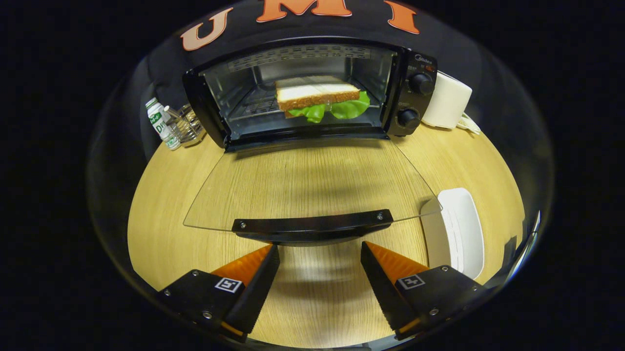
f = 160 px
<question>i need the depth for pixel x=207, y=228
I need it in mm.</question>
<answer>170 millimetres</answer>
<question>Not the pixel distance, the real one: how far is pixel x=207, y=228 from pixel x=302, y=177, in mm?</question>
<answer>156 millimetres</answer>
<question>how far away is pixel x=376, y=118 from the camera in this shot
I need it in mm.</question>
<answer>224 millimetres</answer>
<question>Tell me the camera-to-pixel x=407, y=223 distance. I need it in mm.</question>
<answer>172 millimetres</answer>
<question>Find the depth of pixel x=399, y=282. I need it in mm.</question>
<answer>66 millimetres</answer>
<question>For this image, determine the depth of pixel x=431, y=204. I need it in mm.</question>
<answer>148 millimetres</answer>
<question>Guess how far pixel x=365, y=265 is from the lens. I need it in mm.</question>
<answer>126 millimetres</answer>
